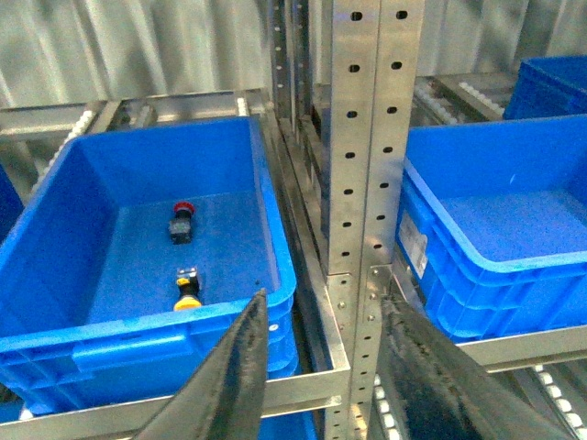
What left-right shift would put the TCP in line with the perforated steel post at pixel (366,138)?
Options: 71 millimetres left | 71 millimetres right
71 millimetres right
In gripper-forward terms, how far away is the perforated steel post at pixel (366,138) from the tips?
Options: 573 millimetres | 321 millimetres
321 millimetres
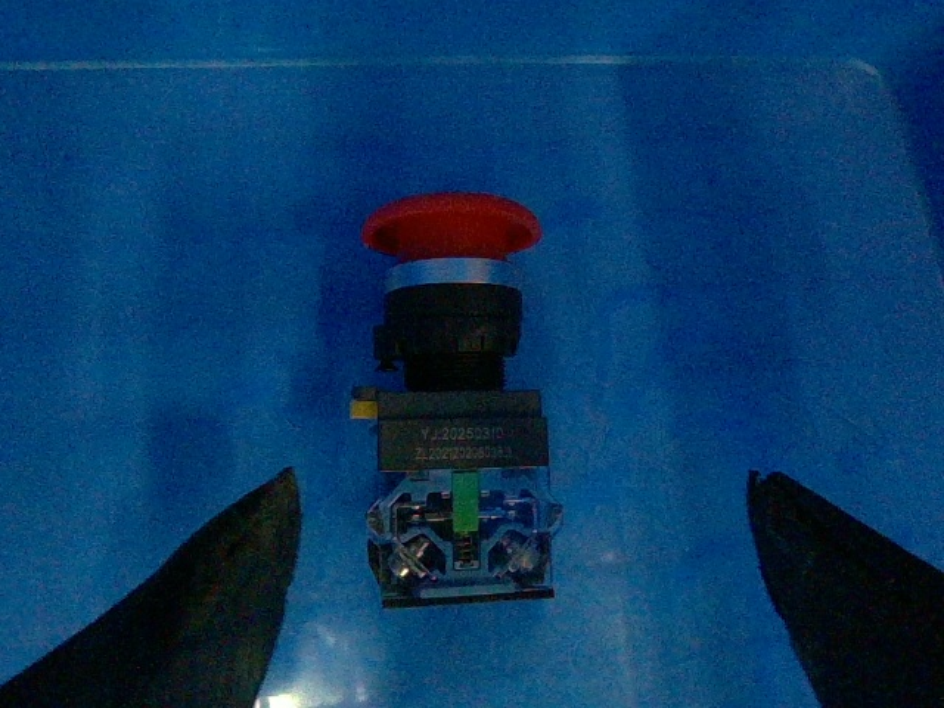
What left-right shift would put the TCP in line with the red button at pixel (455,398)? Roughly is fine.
11 millimetres left
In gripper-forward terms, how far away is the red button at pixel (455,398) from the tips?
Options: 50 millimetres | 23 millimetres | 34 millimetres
23 millimetres
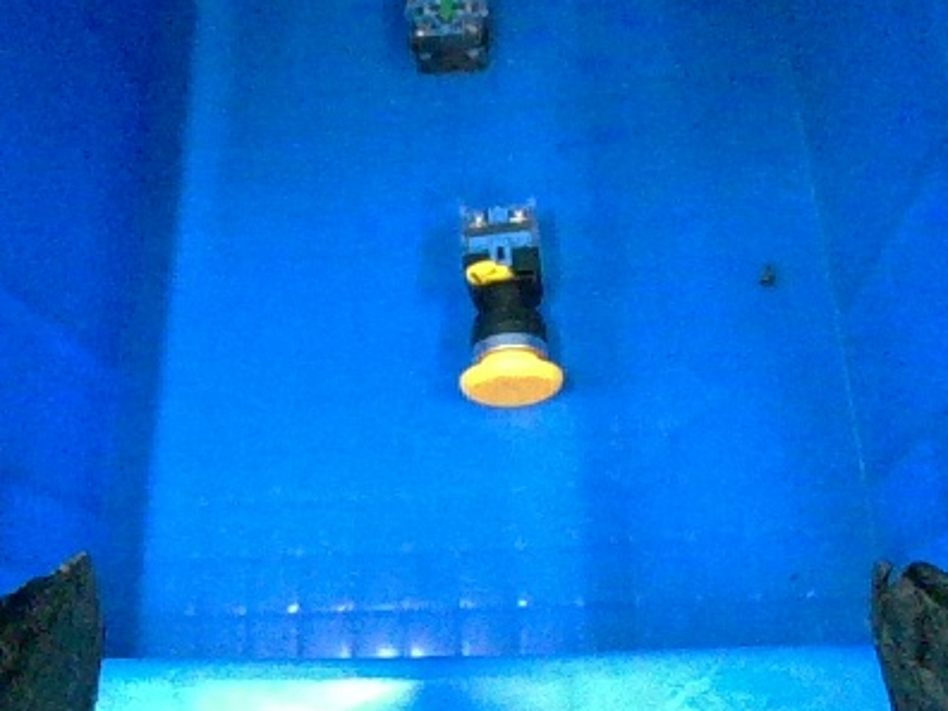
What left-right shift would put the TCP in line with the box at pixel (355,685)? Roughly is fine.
18 millimetres left
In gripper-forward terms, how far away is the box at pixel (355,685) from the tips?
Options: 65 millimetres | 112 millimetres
65 millimetres
